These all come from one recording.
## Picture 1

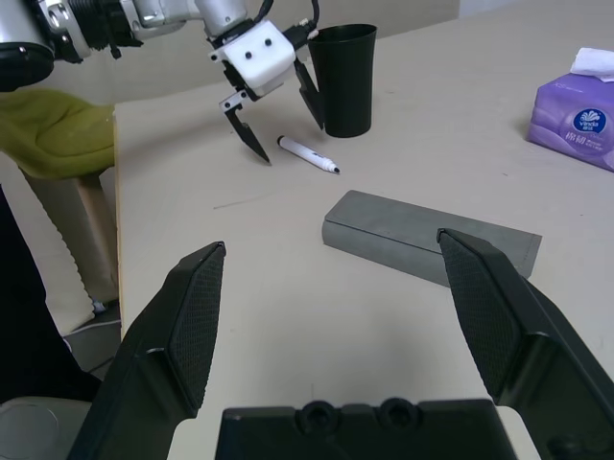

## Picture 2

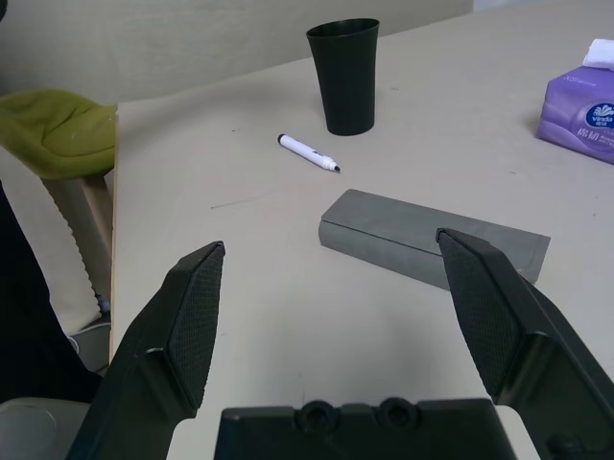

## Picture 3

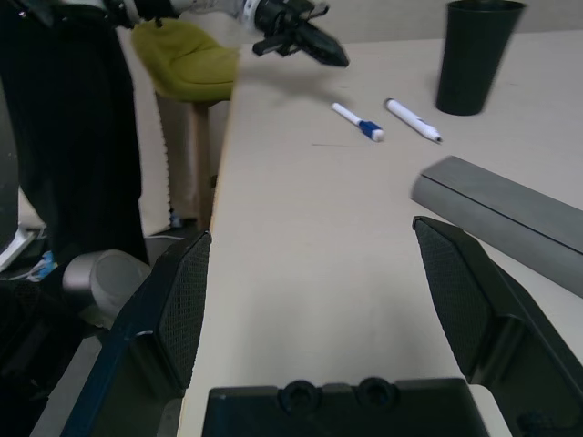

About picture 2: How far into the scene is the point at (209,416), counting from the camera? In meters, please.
Around 0.218 metres.
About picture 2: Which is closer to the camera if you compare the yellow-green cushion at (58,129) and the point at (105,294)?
The nearer one is the yellow-green cushion at (58,129).
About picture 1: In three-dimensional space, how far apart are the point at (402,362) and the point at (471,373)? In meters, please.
Approximately 0.040 metres.
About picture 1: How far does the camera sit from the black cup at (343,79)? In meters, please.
About 0.433 metres from the camera.
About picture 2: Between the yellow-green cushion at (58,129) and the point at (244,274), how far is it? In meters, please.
That's roughly 0.851 metres.
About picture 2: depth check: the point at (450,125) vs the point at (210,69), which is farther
I'd go with the point at (210,69).
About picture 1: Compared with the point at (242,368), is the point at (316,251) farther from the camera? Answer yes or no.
yes
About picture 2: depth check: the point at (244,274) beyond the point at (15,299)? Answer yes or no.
no
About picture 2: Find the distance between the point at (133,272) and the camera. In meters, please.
Looks like 0.333 metres.
